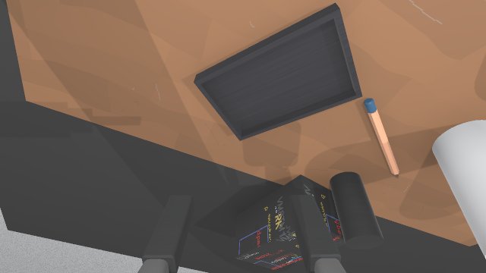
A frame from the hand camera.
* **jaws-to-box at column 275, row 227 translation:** 1.4 inches right / 4.7 inches down / 4.6 inches forward.
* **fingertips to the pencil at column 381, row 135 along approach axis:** 4.2 inches.
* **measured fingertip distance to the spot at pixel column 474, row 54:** 7.3 inches.
